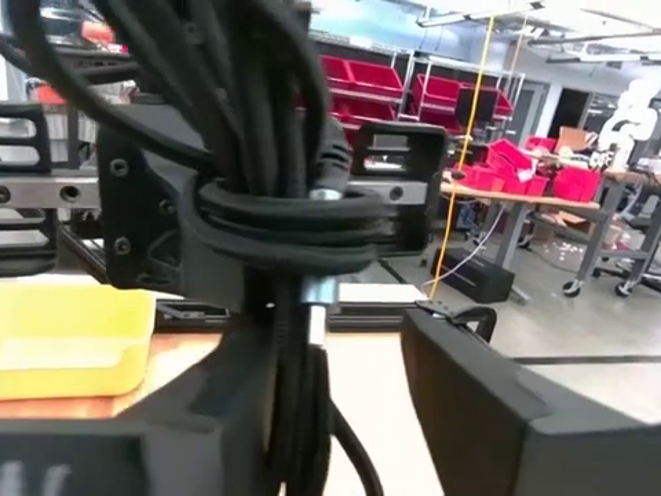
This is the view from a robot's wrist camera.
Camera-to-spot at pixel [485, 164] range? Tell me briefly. About 2.95 m from the camera.
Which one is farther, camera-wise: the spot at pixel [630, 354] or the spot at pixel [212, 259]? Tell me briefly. Farther: the spot at pixel [630, 354]
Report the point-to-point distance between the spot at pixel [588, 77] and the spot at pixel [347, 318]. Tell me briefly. It's about 5.83 m.
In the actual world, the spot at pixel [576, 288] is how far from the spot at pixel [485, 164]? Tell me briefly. It comes to 1.18 m.
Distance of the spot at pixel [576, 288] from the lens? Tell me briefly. The camera is 3.31 m from the spot at pixel [576, 288].
